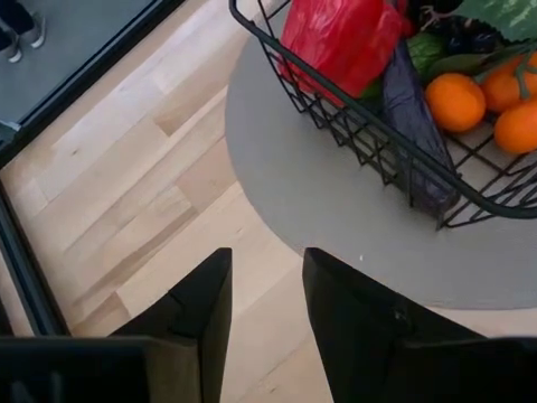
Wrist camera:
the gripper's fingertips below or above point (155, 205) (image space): below
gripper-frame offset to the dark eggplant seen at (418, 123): right 117 mm, then up 24 mm, then forward 152 mm
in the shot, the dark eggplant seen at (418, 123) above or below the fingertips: above
